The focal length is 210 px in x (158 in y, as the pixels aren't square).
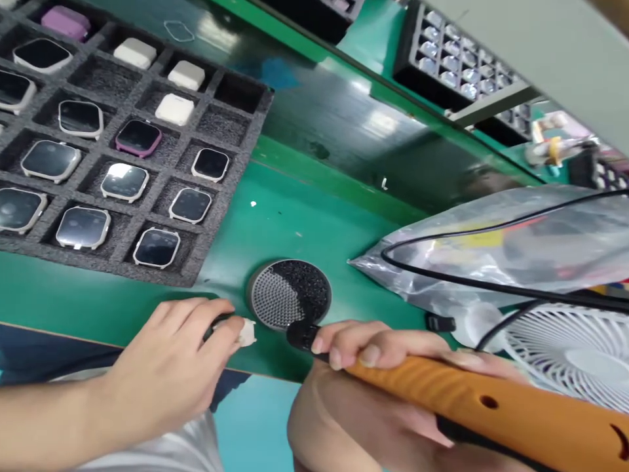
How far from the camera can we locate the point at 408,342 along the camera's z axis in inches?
7.00

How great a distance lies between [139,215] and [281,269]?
0.191 metres

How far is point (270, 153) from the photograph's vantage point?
0.322 m

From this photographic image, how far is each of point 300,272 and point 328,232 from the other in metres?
0.106

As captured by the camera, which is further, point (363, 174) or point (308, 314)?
point (363, 174)

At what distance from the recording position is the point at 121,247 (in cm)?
13.9

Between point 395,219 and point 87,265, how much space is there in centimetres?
47.5

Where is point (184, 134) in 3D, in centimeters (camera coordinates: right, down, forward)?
(-13.4, -15.0, 19.2)

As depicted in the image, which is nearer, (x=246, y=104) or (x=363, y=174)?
(x=246, y=104)

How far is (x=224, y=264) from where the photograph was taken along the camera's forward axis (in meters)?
0.246

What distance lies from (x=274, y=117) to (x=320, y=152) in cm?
10.8

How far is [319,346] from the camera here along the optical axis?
193mm

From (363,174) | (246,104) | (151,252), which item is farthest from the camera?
(363,174)

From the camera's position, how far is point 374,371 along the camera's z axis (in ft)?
0.577

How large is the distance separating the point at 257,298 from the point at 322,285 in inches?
3.60

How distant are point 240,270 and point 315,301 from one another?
0.362 feet

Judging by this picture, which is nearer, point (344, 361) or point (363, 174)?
point (344, 361)

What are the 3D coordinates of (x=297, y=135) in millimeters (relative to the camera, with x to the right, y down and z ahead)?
(-27, -221, 360)

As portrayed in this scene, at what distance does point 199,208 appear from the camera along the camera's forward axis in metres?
0.197

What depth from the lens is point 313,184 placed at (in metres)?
0.357

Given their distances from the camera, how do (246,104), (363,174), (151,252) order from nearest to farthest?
(151,252), (246,104), (363,174)

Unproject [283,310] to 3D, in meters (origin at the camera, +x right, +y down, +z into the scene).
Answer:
(-0.038, 0.124, 0.276)

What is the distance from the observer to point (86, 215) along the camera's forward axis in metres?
0.123
